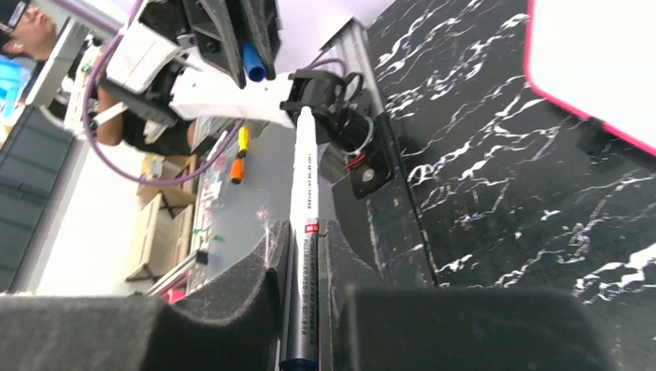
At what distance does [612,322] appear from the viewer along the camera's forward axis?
1.036 ft

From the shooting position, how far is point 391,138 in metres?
0.59

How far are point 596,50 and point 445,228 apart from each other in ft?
0.74

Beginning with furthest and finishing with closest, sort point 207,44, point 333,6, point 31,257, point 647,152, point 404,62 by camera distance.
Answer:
point 31,257 → point 333,6 → point 404,62 → point 647,152 → point 207,44

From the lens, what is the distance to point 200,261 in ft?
2.88

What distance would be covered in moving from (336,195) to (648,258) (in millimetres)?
397

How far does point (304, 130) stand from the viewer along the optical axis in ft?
0.59

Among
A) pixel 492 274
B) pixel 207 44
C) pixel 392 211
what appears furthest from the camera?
pixel 392 211

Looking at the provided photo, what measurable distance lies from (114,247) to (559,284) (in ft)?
7.85

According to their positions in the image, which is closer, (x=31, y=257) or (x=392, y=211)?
(x=392, y=211)

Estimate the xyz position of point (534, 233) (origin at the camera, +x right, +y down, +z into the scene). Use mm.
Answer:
(198, 45, 387)

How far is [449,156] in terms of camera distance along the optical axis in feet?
1.63

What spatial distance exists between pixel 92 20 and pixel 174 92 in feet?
0.89

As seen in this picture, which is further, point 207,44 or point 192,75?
point 192,75

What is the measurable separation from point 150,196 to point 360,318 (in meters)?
2.74

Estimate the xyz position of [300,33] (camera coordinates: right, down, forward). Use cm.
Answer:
(-5.6, -31.0, 81.9)

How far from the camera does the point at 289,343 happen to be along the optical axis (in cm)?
9.4

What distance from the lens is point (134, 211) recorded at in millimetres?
2468

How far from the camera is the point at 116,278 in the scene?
86.73 inches

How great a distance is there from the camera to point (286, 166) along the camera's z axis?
78.4 centimetres

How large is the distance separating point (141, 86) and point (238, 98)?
0.14m

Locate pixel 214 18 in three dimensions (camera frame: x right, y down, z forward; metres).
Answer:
(-0.071, -0.104, 0.250)

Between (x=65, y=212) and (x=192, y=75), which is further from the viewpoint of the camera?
(x=65, y=212)
